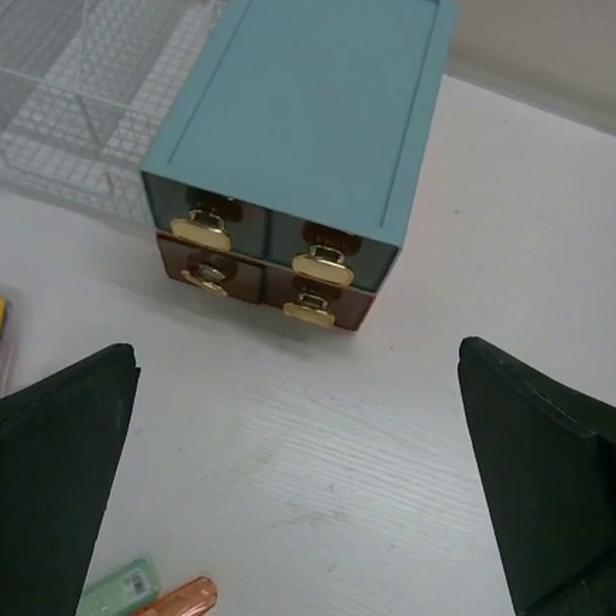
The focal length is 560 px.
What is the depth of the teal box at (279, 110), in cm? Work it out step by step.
Physical size ≈ 15.9 cm
Edge pixels: (186, 84), (422, 151)
Size in the image = √((422 − 186)² + (151 − 84)²) = 245 px
Distance from the camera = focal length × physical size ÷ size in the image = 560 × 15.9 ÷ 245 = 36.3 cm
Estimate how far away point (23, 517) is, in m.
0.093
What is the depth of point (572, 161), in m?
0.573
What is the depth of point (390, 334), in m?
0.462
